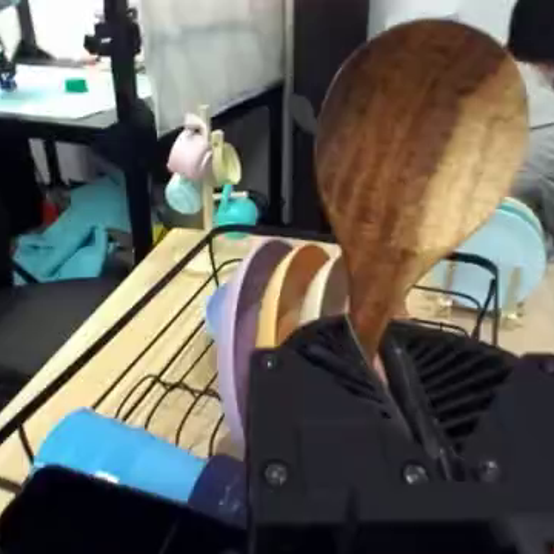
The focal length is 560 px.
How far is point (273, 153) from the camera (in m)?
2.487
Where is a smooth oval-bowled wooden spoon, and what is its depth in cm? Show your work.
Location: (422, 120)
Edges: (321, 109), (470, 233)
Size in the image = √((470 - 321)² + (233 - 109)²) = 194 px
Actual size ≈ 6.4 cm
Distance from the camera = focal length · actual size / size in the image = 560 · 6.4 / 194 = 18.5 cm
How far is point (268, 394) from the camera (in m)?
0.150
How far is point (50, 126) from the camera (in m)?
1.560
